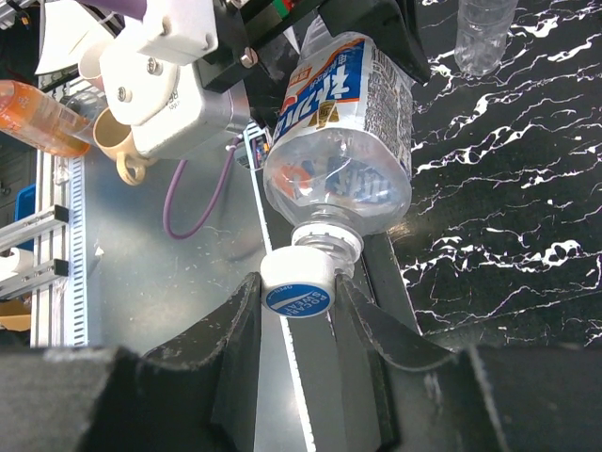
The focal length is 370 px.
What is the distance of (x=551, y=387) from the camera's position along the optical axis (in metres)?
0.031

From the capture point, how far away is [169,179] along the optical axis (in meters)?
0.636

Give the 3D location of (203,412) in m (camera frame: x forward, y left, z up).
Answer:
(0.056, 0.015, -0.028)

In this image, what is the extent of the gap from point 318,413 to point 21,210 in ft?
4.251

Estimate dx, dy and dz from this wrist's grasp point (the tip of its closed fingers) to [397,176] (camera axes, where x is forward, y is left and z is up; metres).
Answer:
(0.020, -0.044, 0.044)

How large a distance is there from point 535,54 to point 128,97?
22.15 inches

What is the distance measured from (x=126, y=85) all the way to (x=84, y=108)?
751mm

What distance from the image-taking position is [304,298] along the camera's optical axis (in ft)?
0.452

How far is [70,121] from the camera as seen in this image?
66.7cm

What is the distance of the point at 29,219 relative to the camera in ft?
2.235

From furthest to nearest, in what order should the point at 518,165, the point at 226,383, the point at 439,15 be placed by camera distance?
the point at 439,15
the point at 518,165
the point at 226,383

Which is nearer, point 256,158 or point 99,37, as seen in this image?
point 256,158

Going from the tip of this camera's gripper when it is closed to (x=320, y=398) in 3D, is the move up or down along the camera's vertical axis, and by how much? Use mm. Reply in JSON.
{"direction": "down", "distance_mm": 192}

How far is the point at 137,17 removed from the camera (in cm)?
9.1

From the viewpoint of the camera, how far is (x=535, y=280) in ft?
1.394

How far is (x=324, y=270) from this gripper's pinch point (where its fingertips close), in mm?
17

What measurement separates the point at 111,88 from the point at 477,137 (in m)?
0.475

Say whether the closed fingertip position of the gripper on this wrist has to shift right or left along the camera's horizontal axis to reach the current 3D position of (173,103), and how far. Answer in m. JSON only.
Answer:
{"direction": "left", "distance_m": 0.042}

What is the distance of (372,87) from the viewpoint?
0.569ft

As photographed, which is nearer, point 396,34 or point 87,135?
point 396,34

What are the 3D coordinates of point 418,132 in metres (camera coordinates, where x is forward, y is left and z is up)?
(0.520, -0.161, 0.138)

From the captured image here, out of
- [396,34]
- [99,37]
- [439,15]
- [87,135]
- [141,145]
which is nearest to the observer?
[141,145]

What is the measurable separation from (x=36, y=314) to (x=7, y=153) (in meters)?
1.997

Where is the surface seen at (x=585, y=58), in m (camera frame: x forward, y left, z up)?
(0.476, -0.367, 0.223)

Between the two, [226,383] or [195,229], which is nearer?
[226,383]

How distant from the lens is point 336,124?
15.8cm

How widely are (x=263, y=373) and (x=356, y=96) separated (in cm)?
12.3
